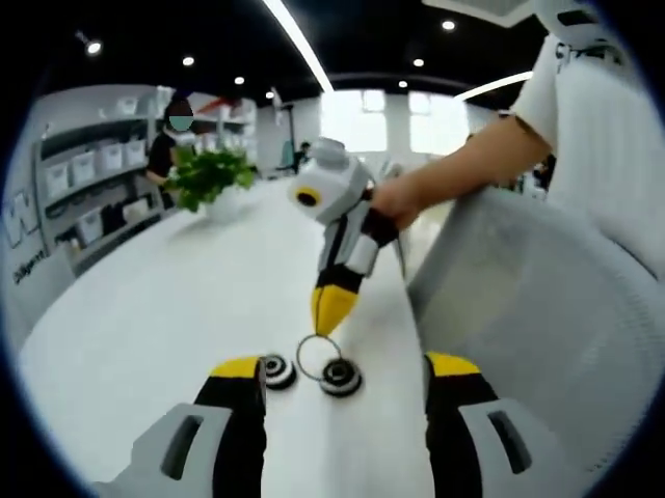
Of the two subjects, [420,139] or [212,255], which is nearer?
[212,255]

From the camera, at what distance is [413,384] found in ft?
0.627

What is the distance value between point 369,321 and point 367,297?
0.053 meters

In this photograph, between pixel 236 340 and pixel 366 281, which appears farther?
pixel 366 281

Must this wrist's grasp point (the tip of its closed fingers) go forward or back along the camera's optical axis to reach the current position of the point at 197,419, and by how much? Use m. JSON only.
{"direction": "back", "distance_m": 0.069}

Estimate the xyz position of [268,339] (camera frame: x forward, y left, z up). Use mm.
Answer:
(259, 90, -108)

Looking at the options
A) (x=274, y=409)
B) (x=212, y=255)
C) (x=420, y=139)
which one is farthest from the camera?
(x=420, y=139)

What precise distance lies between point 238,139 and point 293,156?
7.987 ft

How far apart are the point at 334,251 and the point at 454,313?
17.6 centimetres

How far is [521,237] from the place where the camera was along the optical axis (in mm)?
178

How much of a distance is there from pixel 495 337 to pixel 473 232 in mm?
136

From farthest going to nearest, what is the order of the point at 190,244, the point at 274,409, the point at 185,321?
1. the point at 190,244
2. the point at 185,321
3. the point at 274,409

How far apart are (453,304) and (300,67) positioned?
4990 millimetres

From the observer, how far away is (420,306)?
1.043ft

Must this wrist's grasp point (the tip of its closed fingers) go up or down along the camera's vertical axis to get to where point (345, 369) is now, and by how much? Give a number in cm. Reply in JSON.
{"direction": "down", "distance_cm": 5.4}

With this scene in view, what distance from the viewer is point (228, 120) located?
282.8 cm

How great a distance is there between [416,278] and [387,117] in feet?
16.848

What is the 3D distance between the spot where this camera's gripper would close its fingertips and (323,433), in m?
0.108

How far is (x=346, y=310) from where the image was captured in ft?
0.629

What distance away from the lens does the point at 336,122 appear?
4.409 meters

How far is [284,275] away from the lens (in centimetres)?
39.7

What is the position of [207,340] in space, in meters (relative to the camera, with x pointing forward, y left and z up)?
(0.250, 0.182, -0.118)

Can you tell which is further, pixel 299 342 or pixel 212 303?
pixel 212 303

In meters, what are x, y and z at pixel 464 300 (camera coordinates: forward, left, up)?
(0.244, -0.159, -0.057)

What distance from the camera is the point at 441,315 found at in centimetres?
27.4

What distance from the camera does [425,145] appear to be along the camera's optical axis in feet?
14.391

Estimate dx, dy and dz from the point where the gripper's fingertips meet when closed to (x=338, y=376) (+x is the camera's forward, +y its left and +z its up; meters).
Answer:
(0.075, 0.004, -0.057)
